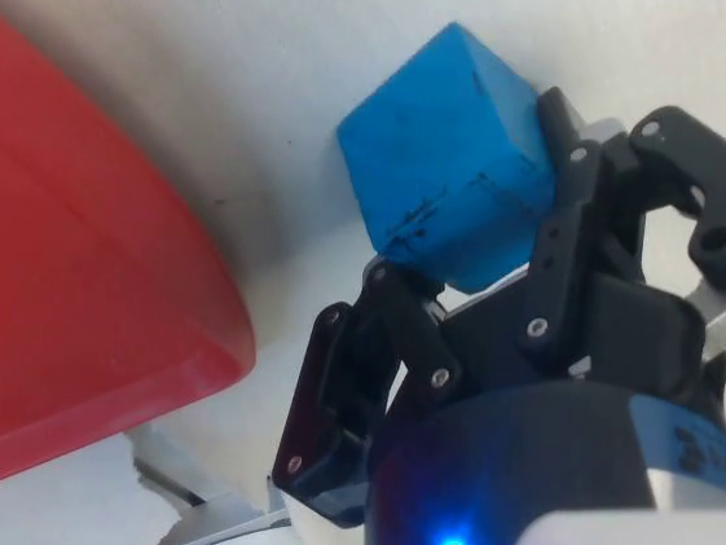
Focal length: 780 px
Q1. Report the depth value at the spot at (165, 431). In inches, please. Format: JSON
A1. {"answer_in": 13.3}

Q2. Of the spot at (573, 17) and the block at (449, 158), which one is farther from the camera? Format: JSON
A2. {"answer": "spot at (573, 17)"}

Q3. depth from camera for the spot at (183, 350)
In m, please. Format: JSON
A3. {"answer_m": 0.313}

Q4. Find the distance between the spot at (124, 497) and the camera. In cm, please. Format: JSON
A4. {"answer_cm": 39.8}

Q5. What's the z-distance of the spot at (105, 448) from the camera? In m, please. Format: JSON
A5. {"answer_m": 0.362}

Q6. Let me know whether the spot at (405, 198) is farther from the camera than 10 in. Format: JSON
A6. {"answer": false}

